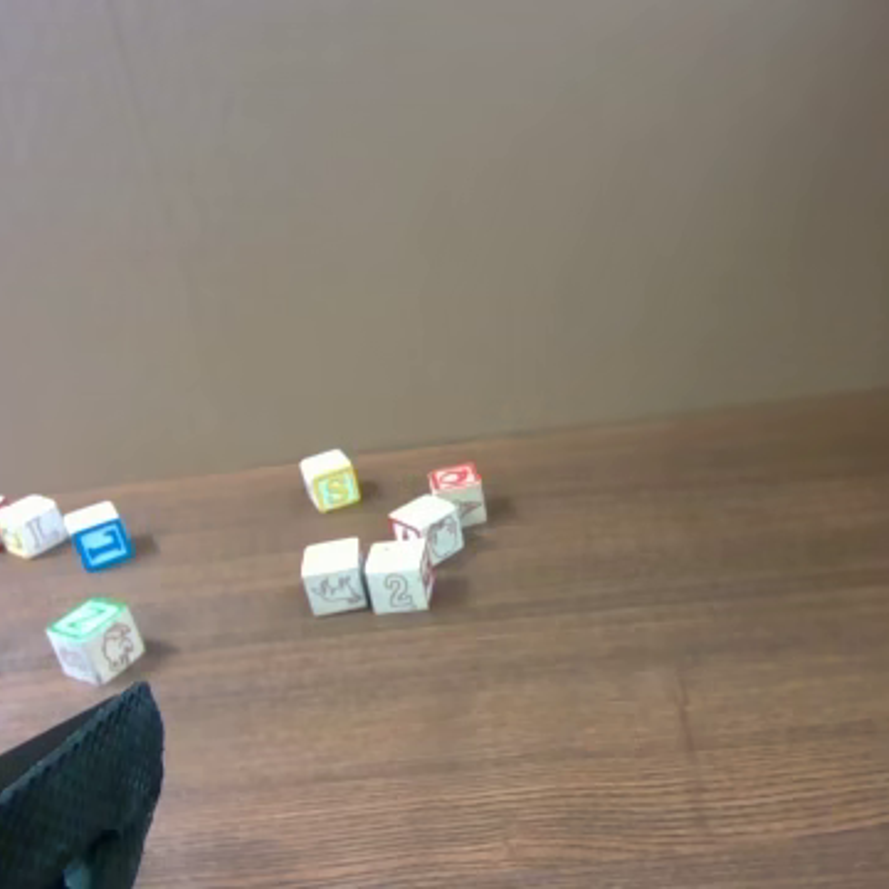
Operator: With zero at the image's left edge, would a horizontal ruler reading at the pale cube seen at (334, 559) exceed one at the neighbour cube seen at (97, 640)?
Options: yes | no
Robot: yes
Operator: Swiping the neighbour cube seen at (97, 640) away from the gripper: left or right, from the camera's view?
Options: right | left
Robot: left
